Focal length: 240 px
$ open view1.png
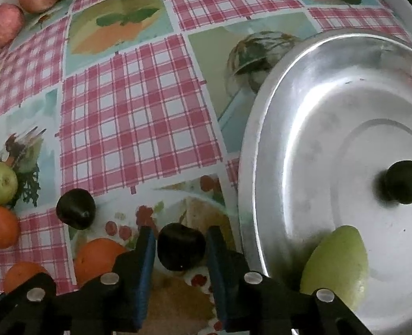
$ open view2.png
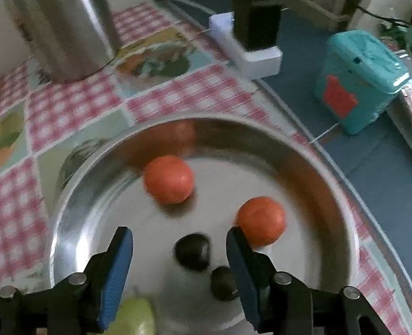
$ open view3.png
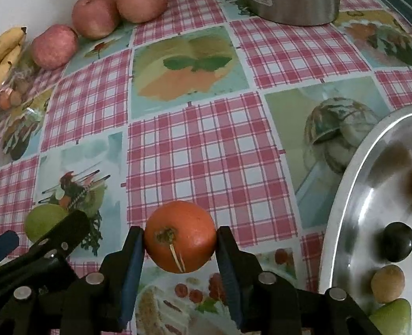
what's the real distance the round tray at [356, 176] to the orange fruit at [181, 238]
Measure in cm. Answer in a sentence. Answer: The actual distance between the round tray at [356, 176] and the orange fruit at [181, 238] is close to 10.5 centimeters.
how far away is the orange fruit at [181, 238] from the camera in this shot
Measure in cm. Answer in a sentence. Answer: Looking through the camera, the orange fruit at [181, 238] is about 10.1 centimeters away.
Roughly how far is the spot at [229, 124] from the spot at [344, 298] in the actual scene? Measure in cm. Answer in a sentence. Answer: The Euclidean distance from the spot at [229, 124] to the spot at [344, 298] measures 15.4 centimeters.
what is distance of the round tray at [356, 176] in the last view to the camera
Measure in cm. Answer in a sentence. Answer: From where the picture was taken, the round tray at [356, 176] in the last view is about 12.3 centimeters away.
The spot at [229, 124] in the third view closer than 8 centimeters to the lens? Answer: No.
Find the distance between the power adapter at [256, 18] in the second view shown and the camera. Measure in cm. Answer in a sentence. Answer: By my estimate, the power adapter at [256, 18] in the second view shown is 20.5 centimeters from the camera.
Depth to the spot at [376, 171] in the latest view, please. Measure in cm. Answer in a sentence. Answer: The spot at [376, 171] in the latest view is at a depth of 13.9 centimeters.
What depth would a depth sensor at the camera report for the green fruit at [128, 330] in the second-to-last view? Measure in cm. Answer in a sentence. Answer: Looking through the camera, the green fruit at [128, 330] in the second-to-last view is about 12.6 centimeters away.
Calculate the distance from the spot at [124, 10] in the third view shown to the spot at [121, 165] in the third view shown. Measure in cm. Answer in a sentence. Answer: The distance from the spot at [124, 10] in the third view shown to the spot at [121, 165] in the third view shown is 23.3 centimeters.
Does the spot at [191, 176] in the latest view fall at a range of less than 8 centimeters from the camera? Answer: No.
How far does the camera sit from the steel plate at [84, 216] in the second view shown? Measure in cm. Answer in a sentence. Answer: The distance between the lens and the steel plate at [84, 216] in the second view shown is 17.9 centimeters.
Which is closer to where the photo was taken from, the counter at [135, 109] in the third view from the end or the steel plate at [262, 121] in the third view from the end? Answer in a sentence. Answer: Of the steel plate at [262, 121] in the third view from the end and the counter at [135, 109] in the third view from the end, the one nearer the lens is the steel plate.
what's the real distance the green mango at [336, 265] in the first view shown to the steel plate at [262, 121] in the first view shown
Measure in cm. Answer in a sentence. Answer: From the green mango at [336, 265] in the first view shown to the steel plate at [262, 121] in the first view shown it is 8.2 centimeters.
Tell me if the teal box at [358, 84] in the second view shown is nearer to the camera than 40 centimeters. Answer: Yes.
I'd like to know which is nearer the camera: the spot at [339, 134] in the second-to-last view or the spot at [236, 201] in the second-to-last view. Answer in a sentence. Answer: Of the spot at [339, 134] in the second-to-last view and the spot at [236, 201] in the second-to-last view, the shallower in depth is the spot at [236, 201] in the second-to-last view.
